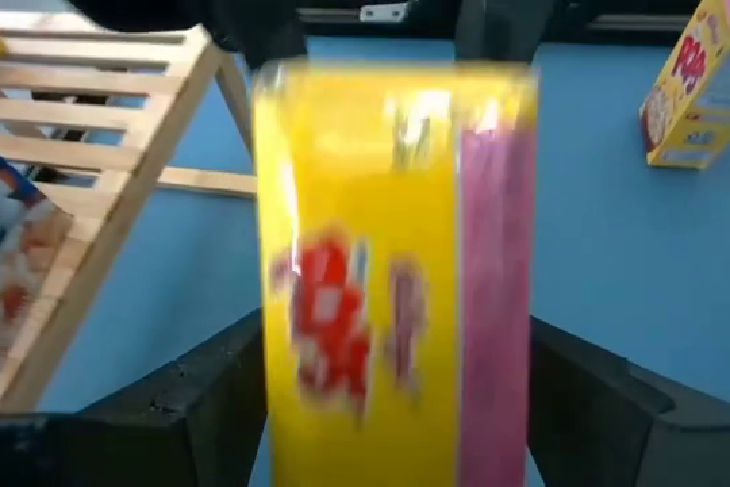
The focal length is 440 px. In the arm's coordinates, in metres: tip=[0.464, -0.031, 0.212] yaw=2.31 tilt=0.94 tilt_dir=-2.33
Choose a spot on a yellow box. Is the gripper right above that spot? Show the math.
Yellow box: pixel (392, 271)
Going straight down, the gripper lands at: (387, 323)
Gap right in the picture ≈ 0.002 m
Gap up in the picture ≈ -0.007 m (measured parallel to the ground, though from here the point appears above the landing spot)
Picture right, in the arm's axes = (cos(yaw), sin(yaw)) = (cos(2.31), sin(2.31)) = (-0.674, 0.739)
Picture up, in the arm's axes = (-sin(yaw), cos(yaw)) = (-0.739, -0.674)
Move = gap right × picture right + gap up × picture up = 0.002 × (-0.674, 0.739) + (-0.007) × (-0.739, -0.674) = (0.004, 0.006) m
Goal = tip + move = (0.464, -0.031) + (0.004, 0.006) = (0.468, -0.025) m
Length of the move = √(0.004² + 0.006²) = 0.007 m
Lined up (within 0.02 m)? 0.007 < 0.02, so yes
